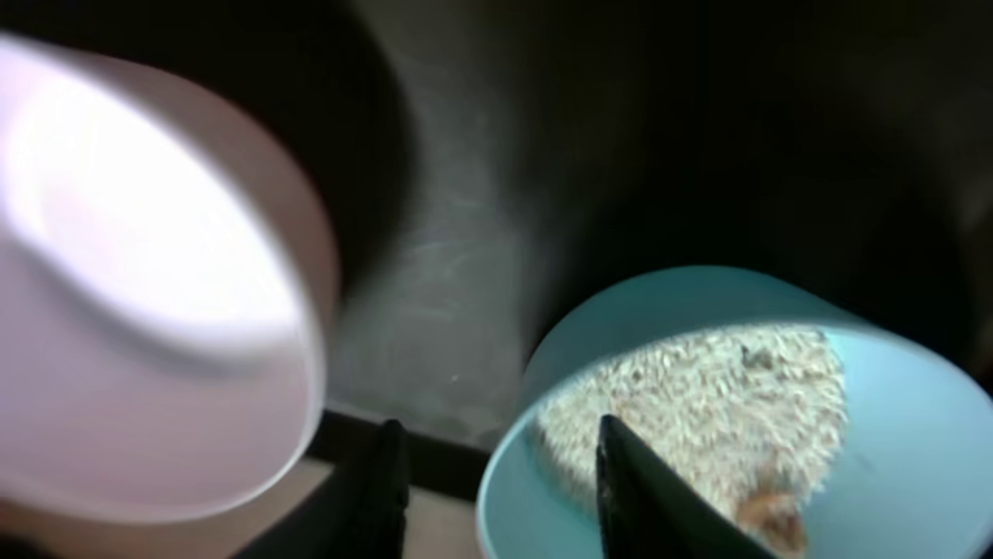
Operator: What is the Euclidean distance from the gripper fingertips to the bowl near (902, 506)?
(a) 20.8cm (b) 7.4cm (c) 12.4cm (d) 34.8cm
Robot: (c) 12.4cm
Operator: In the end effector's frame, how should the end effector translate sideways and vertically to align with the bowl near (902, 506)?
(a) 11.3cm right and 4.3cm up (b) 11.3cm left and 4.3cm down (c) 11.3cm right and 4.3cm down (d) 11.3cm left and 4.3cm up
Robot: (c) 11.3cm right and 4.3cm down
